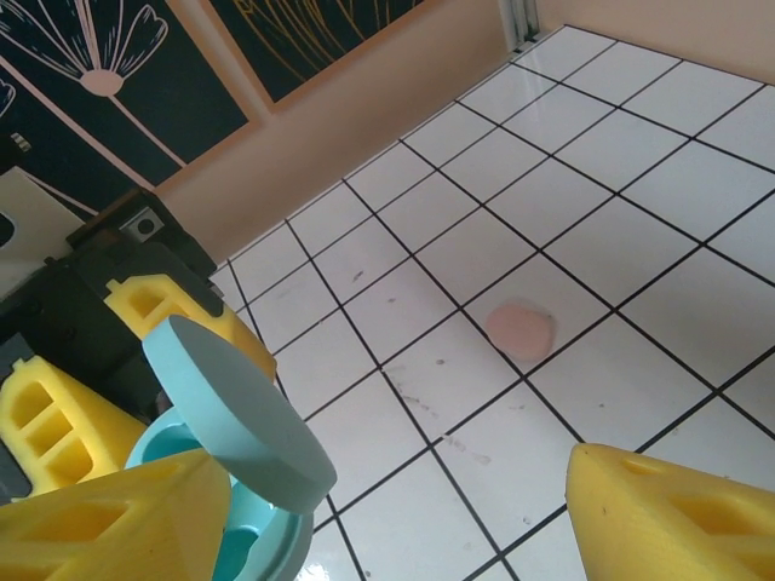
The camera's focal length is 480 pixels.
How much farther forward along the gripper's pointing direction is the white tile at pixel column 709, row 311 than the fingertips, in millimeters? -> 273 millimeters
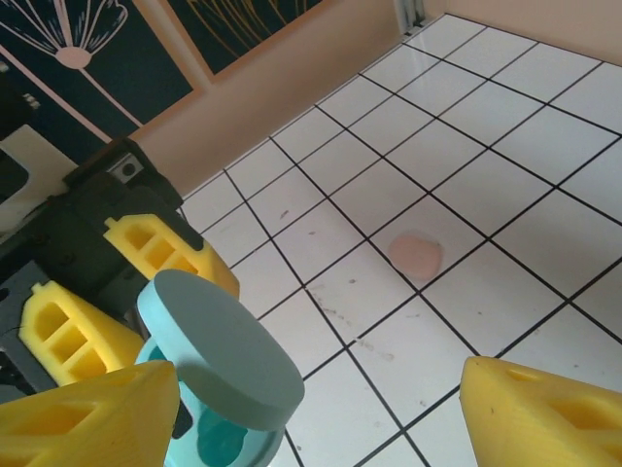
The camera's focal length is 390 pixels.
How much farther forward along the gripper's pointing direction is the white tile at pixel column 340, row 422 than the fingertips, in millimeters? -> 189 millimeters
